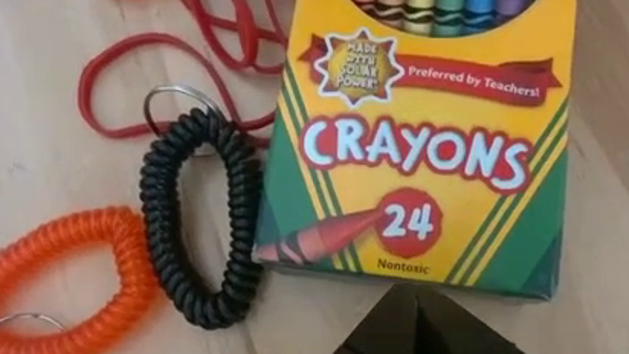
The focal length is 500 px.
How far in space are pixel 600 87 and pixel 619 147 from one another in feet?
0.064

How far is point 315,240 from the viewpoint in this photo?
0.118 metres

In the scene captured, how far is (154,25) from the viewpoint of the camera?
17.3cm

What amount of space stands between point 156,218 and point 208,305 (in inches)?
1.15

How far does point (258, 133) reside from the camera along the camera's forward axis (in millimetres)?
157

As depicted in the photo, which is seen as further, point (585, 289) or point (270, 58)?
point (270, 58)

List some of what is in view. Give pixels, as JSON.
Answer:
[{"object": "black coil band", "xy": [202, 218]}]

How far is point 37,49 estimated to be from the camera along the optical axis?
177 millimetres

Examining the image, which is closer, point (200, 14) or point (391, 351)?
point (391, 351)

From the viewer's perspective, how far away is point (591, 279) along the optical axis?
0.426 ft

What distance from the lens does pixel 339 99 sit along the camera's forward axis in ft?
0.411

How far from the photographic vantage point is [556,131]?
11.4cm

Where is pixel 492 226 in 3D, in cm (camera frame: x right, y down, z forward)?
(4.2, 1.2, 11.2)

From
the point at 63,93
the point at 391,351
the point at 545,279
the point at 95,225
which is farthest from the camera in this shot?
the point at 63,93

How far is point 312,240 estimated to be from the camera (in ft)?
0.389

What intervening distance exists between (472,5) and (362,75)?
3.4cm

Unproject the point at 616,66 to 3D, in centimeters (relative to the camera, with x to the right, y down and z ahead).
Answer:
(9.3, -3.4, 14.5)
